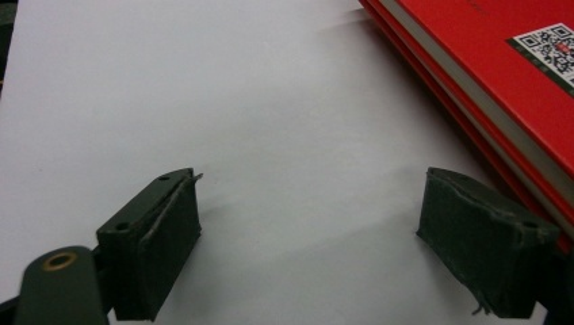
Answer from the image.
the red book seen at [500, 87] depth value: 4 in
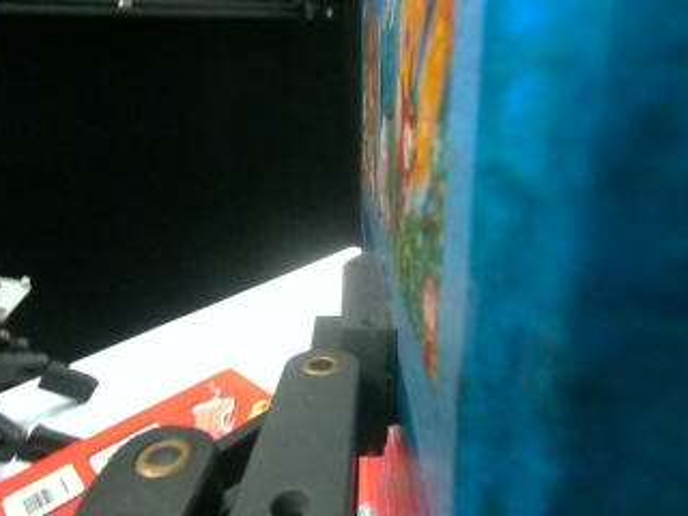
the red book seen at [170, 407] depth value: 13 in
